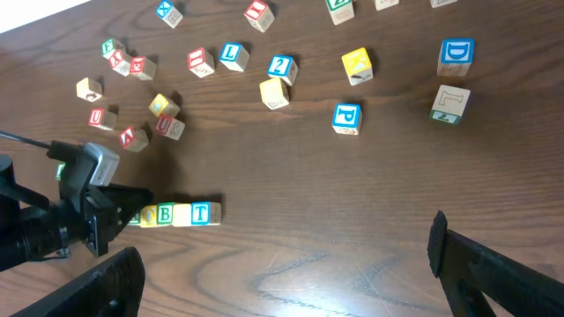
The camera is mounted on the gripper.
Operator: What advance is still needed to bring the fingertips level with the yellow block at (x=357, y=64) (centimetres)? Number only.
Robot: 29.6
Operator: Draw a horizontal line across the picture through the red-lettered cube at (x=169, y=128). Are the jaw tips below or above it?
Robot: below
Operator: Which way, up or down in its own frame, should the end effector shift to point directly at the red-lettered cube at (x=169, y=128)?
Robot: down
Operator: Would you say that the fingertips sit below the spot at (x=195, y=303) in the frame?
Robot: no
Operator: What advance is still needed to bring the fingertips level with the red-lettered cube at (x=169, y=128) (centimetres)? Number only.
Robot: 34.6
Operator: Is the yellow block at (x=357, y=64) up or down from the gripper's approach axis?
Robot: up
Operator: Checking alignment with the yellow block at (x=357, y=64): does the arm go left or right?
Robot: right
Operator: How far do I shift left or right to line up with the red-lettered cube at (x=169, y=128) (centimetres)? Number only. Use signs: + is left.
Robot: 17.2
